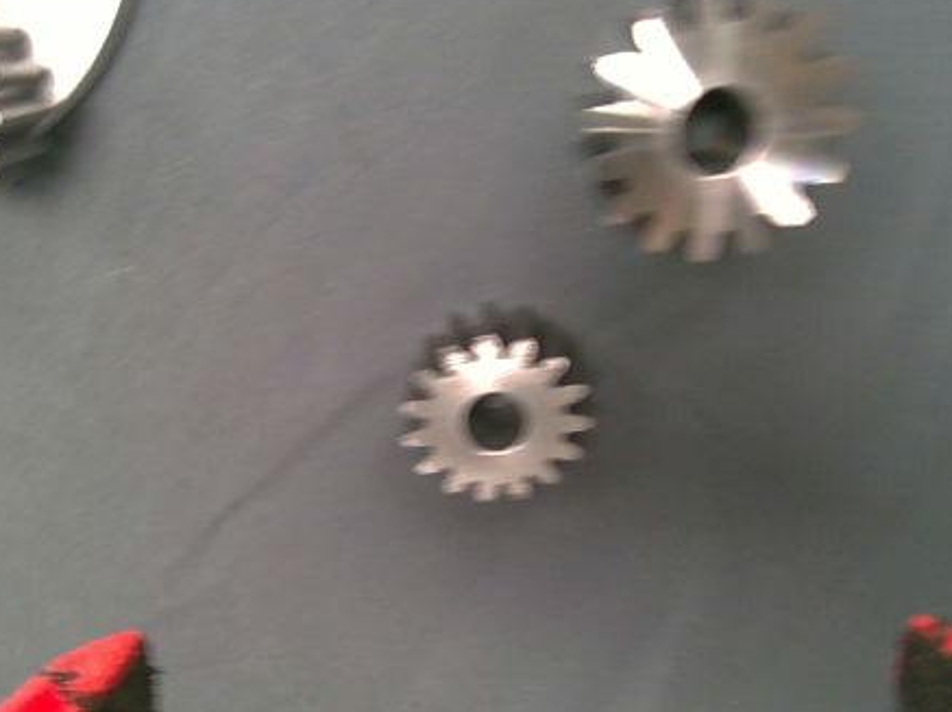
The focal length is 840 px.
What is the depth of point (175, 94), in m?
0.18
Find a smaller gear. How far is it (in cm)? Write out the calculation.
Pixel: (497, 416)
Endpoints: (425, 370), (563, 462)
Size in the image = √((563 − 425)² + (462 − 370)²) = 166 px
Actual size ≈ 3.8 cm
Distance = focal length × actual size ÷ size in the image = 840 × 3.8 ÷ 166 = 19.2 cm
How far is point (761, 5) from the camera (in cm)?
14.8
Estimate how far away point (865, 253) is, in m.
0.19
